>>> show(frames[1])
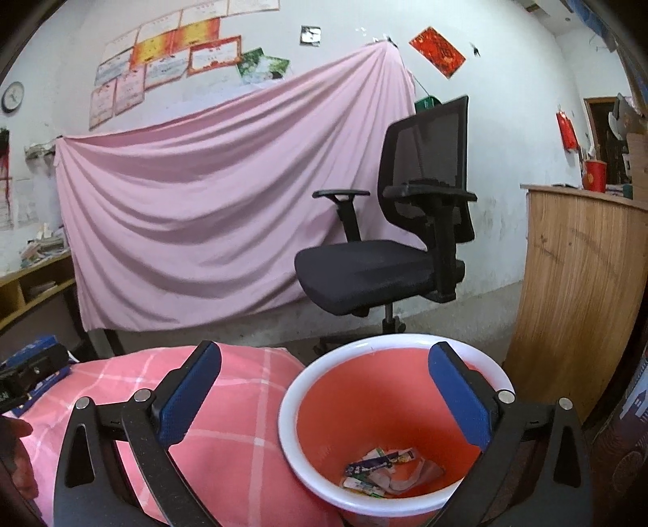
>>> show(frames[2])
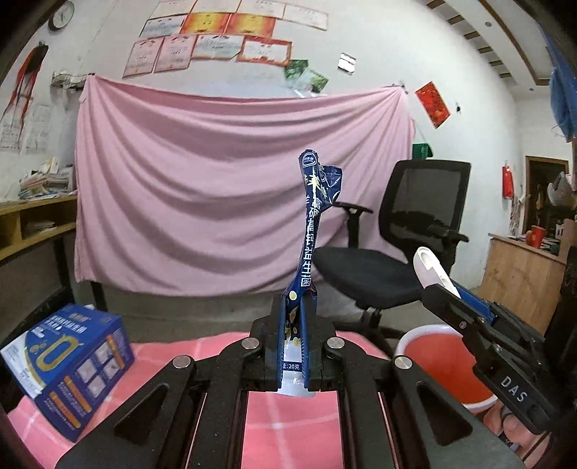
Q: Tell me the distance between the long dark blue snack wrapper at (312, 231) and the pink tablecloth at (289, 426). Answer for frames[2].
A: 22.7 centimetres
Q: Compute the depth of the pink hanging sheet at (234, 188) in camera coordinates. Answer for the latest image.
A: 94.6 centimetres
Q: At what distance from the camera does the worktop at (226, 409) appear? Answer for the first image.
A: 23.7 centimetres
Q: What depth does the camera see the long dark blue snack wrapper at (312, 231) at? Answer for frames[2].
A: 11.3 centimetres
